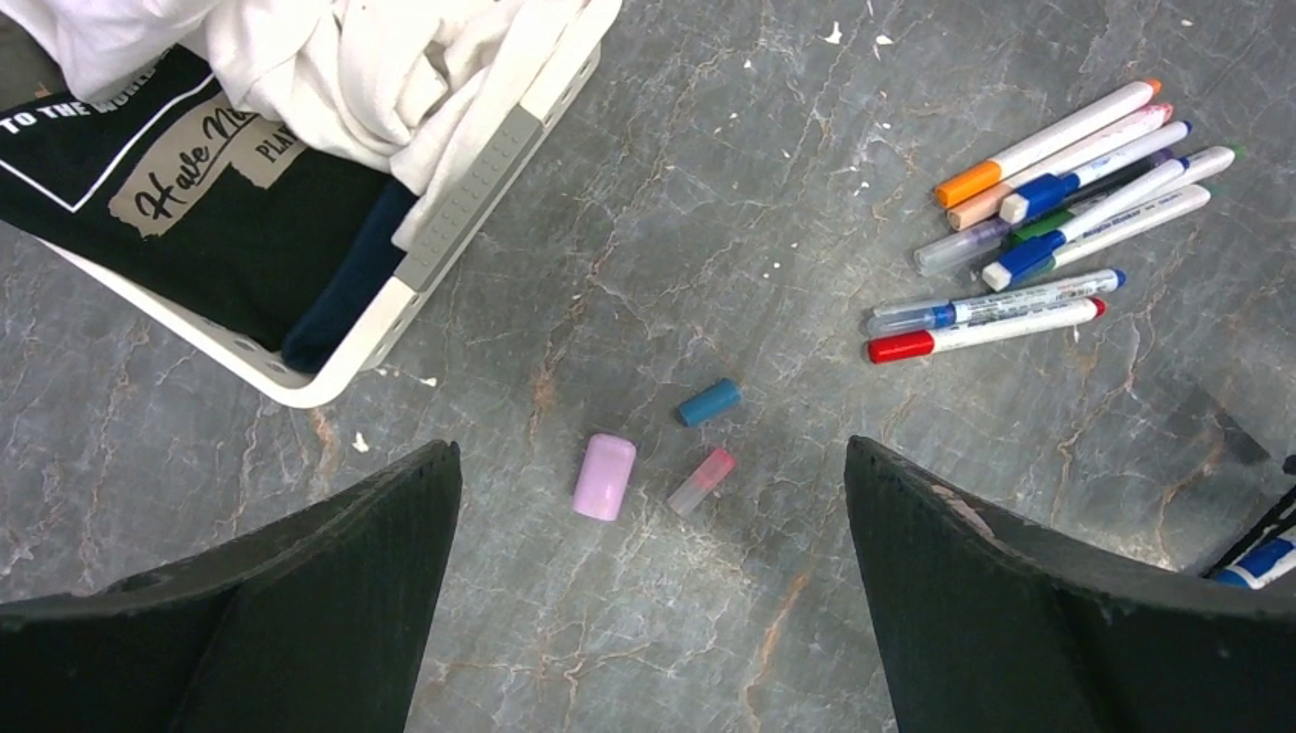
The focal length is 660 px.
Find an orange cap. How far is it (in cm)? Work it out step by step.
Pixel: (983, 174)
Edge pixels: (937, 200), (1001, 167)
Span in the image = √((1001 - 937)² + (200 - 167)²) = 72 px
Physical span ≈ 3.5 cm
Distance from the camera = focal length · physical span / span in the image = 660 · 3.5 / 72 = 32.1 cm
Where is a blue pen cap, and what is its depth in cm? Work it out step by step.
Pixel: (722, 396)
Edge pixels: (681, 416), (737, 388)
Span in the image = √((737 - 681)² + (416 - 388)²) = 63 px
Physical span ≈ 3.2 cm
Distance from the camera = focal length · physical span / span in the image = 660 · 3.2 / 63 = 33.5 cm
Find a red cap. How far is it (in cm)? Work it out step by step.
Pixel: (911, 344)
Edge pixels: (868, 353), (934, 341)
Span in the image = √((934 - 868)² + (353 - 341)²) = 67 px
Physical span ≈ 3.4 cm
Distance from the camera = focal length · physical span / span in the image = 660 · 3.4 / 67 = 33.5 cm
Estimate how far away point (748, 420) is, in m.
0.341
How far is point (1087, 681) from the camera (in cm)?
6.4
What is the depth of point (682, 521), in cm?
34.4
